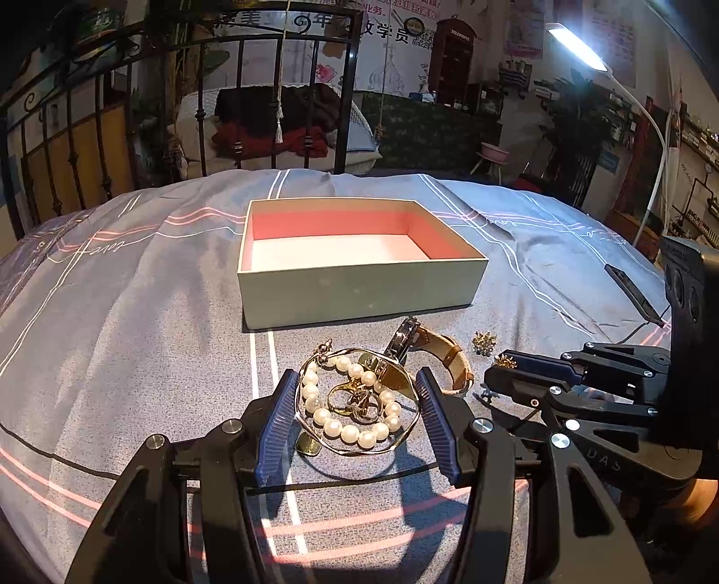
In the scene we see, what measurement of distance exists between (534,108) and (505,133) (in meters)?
0.542

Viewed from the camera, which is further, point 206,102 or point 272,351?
point 206,102

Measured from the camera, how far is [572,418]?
0.091 metres

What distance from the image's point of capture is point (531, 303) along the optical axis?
0.828ft

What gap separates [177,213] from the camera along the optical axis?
313 mm

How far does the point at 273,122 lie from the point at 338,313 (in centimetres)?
76.4

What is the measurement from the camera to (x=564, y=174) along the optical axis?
193.5 cm

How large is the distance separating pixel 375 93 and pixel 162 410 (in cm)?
254.3

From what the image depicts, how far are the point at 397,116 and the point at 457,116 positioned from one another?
73.3 cm

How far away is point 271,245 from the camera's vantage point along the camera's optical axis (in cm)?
28.9

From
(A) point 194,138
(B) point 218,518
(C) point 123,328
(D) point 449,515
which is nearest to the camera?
(B) point 218,518

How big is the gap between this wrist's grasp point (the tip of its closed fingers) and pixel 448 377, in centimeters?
8.1

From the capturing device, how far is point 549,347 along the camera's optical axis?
0.198m

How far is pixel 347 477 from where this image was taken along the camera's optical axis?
0.115m

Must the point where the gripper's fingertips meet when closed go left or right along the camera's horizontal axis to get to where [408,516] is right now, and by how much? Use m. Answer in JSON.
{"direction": "right", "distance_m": 0.023}

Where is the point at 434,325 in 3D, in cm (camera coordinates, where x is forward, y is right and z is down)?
(21.9, 6.2, 1.9)

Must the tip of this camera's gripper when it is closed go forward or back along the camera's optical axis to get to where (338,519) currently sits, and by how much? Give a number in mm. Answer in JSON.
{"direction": "back", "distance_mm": 37}

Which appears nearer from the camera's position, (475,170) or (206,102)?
(206,102)

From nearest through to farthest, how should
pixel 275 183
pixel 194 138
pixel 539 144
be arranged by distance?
pixel 275 183 < pixel 194 138 < pixel 539 144

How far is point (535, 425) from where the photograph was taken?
138 mm

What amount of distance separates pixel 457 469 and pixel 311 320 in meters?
0.151

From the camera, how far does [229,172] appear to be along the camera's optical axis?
437 millimetres

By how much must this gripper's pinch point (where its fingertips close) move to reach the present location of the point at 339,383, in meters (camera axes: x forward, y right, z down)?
(0.032, -0.011, 0.014)

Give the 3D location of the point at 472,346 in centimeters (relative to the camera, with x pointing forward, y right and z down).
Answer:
(20.3, 8.9, 3.4)

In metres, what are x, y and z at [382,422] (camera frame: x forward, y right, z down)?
(0.140, 0.013, 0.065)

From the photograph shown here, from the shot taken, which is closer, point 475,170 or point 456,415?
point 456,415

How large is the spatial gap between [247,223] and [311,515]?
8.87 inches
